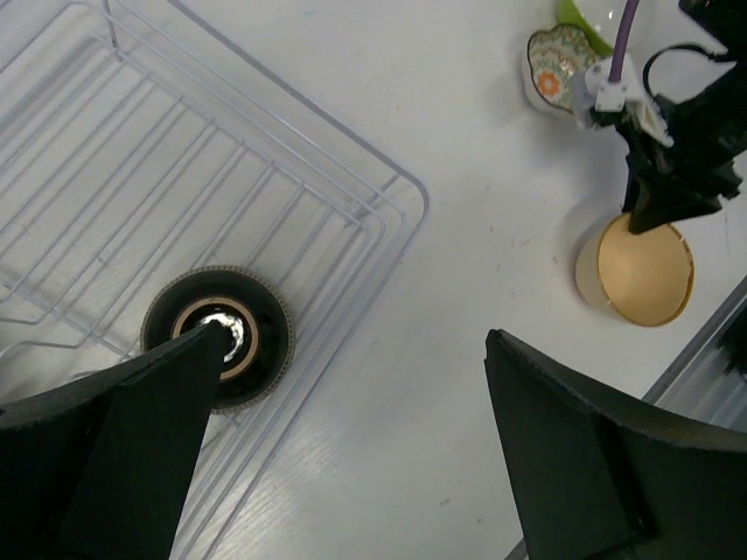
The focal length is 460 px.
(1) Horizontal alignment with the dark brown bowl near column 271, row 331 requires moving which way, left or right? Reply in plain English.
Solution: The side of the gripper that the dark brown bowl near column 271, row 331 is on is the left.
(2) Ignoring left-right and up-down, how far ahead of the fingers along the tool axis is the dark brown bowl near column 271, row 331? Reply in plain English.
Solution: In the pointing direction, the distance still to close between the jaws and the dark brown bowl near column 271, row 331 is 92mm.
